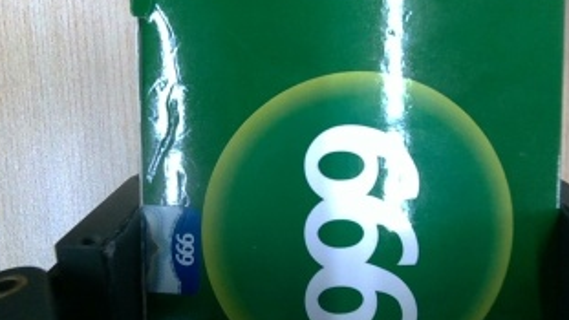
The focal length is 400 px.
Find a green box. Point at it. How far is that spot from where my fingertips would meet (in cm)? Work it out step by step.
Where the fingertips would meet: at (338, 187), depth ≈ 11.2 cm
Green box: at (352, 99), depth ≈ 7.1 cm
Ahead = object depth - fingertip depth = 7.1 - 11.2 = -4.1 cm
Right of the fingertips ≈ -0.1 cm
Down from the fingertips ≈ -1.8 cm
Straight-line distance = √(ahead² + right² + down²) = √((-4.1)² + (-0.1)² + (-1.8)²) = 4.5 cm
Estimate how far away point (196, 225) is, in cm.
7.3
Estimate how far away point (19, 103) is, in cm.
13.5
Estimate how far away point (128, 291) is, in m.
0.070
